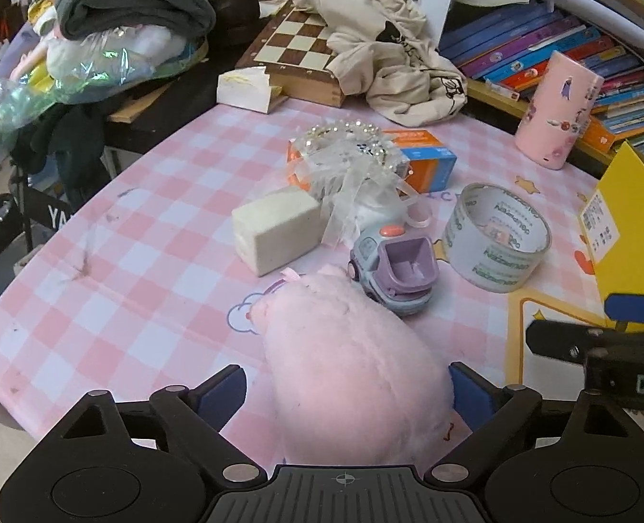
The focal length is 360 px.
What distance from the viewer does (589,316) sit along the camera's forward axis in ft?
0.829

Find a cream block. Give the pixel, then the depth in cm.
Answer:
(277,230), 22.3 cm

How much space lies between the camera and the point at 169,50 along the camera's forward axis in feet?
1.217

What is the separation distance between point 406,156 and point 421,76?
0.666 ft

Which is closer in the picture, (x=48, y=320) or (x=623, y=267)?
(x=48, y=320)

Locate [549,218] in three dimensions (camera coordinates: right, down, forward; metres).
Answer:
(0.258, -0.054, 0.347)

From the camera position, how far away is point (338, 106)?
0.439 metres

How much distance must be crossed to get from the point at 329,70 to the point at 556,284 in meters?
0.331

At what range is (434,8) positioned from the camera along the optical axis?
40.7 cm

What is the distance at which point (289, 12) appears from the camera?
447 mm

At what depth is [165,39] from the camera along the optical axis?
351 mm

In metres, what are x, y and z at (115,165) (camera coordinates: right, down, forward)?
(-0.272, -0.128, 0.402)

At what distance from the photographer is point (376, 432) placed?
0.374 feet

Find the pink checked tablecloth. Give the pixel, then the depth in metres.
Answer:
[145,259], 0.241 metres

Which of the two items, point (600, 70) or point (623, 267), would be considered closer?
point (623, 267)

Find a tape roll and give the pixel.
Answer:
(497, 237)

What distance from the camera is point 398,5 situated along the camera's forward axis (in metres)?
0.419

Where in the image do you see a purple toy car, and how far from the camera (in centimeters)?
(394, 268), 22.2 centimeters

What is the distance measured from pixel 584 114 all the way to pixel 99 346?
1.940 feet

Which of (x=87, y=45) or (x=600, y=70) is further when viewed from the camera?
(x=600, y=70)

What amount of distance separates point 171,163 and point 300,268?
18.5cm

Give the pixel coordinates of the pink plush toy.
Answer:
[351, 373]
